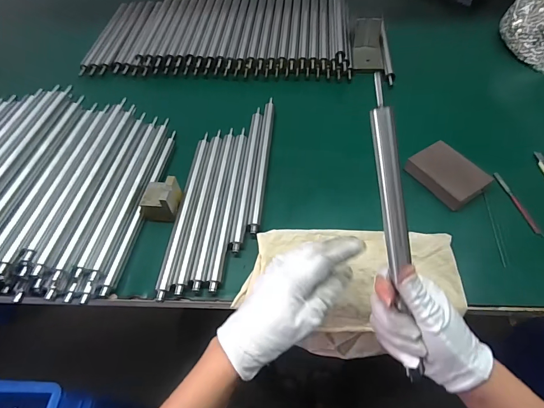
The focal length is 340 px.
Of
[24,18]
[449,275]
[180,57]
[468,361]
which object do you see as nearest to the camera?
[468,361]

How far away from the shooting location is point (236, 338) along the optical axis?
308 millimetres

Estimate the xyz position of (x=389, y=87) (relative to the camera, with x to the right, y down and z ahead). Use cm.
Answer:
(21.6, -21.4, 61.6)

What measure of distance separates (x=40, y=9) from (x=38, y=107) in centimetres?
61.4

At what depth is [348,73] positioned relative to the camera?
0.63m

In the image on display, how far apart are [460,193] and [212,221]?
333mm

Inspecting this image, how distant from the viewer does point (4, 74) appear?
913mm

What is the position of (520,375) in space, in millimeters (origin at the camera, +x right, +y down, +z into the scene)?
(445, 306, 589)

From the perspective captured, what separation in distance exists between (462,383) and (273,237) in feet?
0.81

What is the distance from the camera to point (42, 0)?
919 millimetres

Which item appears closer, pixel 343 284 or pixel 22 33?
pixel 343 284

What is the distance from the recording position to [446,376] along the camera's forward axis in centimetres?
29.5

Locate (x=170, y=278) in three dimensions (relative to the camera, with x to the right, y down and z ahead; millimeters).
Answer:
(-120, 89, 419)

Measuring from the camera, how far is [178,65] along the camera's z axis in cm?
66.3

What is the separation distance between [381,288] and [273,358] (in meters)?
0.11

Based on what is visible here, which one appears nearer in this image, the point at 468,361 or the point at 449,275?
the point at 468,361

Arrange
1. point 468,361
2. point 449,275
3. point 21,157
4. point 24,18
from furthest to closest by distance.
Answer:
point 24,18 > point 21,157 > point 449,275 > point 468,361

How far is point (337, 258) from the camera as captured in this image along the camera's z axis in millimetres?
324

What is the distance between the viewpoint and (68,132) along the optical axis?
1.658ft

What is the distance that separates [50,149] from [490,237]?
606 mm

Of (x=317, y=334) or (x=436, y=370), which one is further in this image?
(x=317, y=334)

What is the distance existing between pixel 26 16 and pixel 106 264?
841 mm

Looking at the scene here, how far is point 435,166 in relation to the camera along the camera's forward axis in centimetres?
47.5
